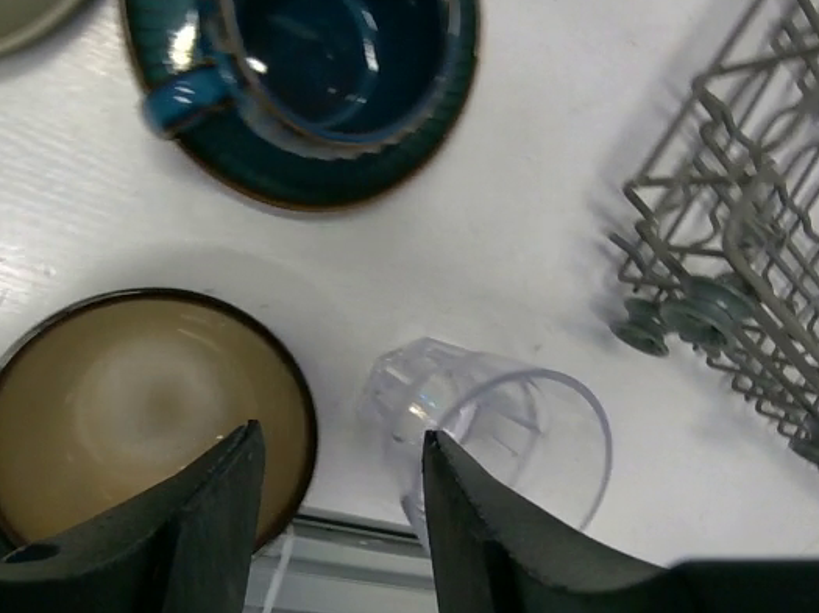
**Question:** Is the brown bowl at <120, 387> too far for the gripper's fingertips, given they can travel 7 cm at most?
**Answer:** yes

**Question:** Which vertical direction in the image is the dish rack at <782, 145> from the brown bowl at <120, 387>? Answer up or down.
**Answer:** up

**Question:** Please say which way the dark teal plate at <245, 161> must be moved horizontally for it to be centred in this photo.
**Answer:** right

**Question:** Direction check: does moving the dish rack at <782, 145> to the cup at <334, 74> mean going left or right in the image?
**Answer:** left

